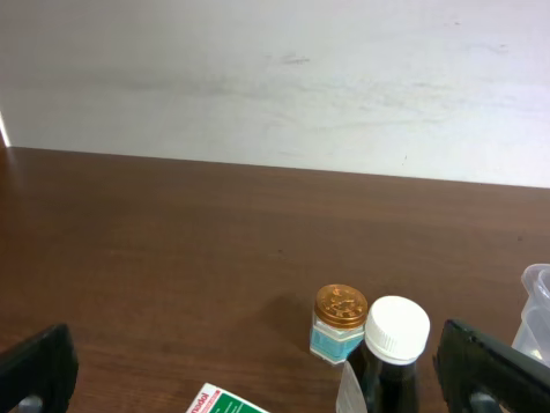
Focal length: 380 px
Someone wants to drag the container located at (340, 311) to the white-and-green carton located at (216, 398). Do they drag it right or left in the picture? left
is the robot hand on the right or left of the white cap located at (399, 324) in this shot? left
In comparison to the white cap located at (399, 324), how is the container located at (340, 311) placed relative to the camera: farther or closer? farther
When the white-and-green carton located at (216, 398) is moved to the white cap located at (399, 324), is the motion up or down in the image? up
If the robot picked up the container located at (340, 311) and carried it over to the white-and-green carton located at (216, 398), would it move up or down in the image? down
